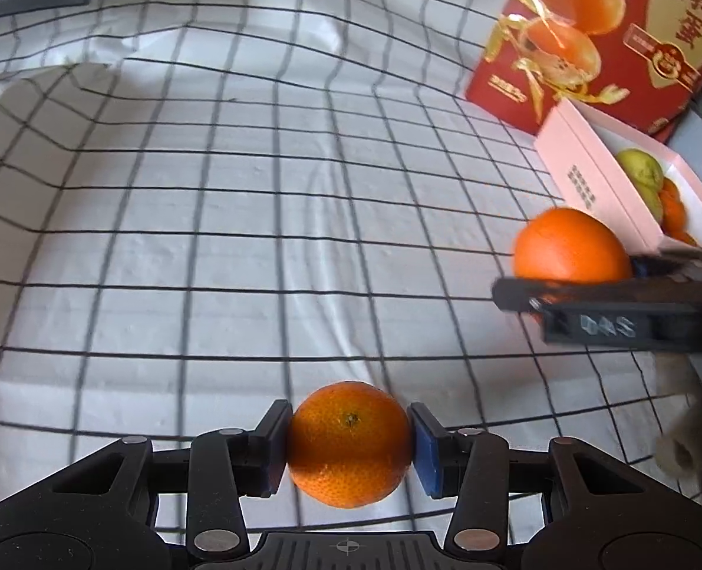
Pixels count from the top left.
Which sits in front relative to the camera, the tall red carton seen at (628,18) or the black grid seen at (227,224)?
the black grid
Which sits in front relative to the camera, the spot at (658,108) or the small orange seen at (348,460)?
the small orange seen at (348,460)
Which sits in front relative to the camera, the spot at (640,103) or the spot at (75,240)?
the spot at (75,240)
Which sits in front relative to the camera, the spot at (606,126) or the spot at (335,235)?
the spot at (335,235)
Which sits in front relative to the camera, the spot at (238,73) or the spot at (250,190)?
the spot at (250,190)
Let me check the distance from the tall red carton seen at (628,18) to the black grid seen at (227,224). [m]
0.41m
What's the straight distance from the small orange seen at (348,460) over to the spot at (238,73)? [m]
0.33m
